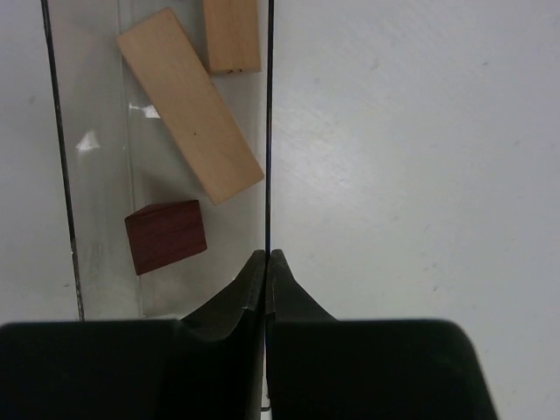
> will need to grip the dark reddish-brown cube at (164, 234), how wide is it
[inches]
1.4 inches.
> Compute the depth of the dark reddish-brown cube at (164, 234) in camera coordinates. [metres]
0.174 metres.
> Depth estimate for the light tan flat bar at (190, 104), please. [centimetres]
15.9 centimetres.
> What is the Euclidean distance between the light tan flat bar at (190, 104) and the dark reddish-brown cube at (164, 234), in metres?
0.065 metres.
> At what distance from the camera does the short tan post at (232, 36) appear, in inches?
6.3 inches.
